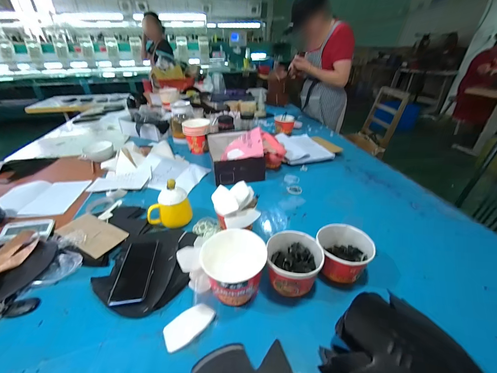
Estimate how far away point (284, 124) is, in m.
1.31
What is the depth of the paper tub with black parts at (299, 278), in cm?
51.4
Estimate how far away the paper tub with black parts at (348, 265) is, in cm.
53.7
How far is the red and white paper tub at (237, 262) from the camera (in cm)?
50.1
